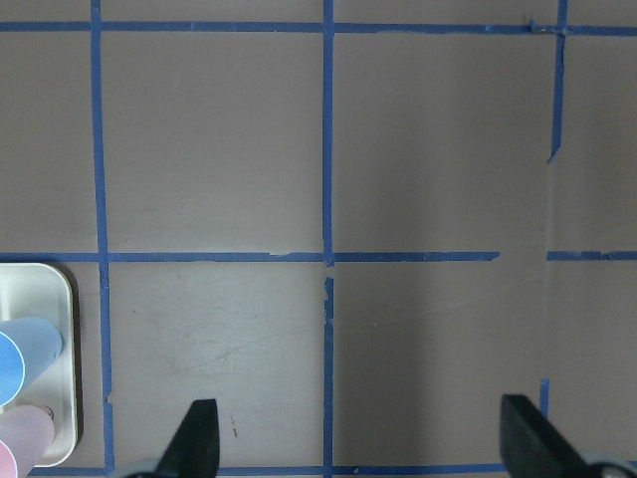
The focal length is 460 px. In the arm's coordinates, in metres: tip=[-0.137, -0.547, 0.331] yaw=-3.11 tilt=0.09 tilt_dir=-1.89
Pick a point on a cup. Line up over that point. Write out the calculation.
Cup: at (30, 339)
Spot straight below the gripper: (326, 284)
Offset right in the picture ≈ -0.286 m
Offset up in the picture ≈ -0.039 m
Picture right, in the arm's axes = (cos(yaw), sin(yaw)) = (cos(-3.11), sin(-3.11)) = (-1.000, -0.032)
Picture up, in the arm's axes = (-sin(yaw), cos(yaw)) = (0.032, -1.000)
Move = offset right × picture right + offset up × picture up = -0.286 × (-1.000, -0.032) + (-0.039) × (0.032, -1.000) = (0.285, 0.048) m
Target = tip + move = (-0.137, -0.547) + (0.285, 0.048) = (0.148, -0.499) m
Distance to move = √(0.285² + 0.048²) = 0.289 m
Already lined up (within 0.02 m)? 0.289 ≥ 0.02, so no
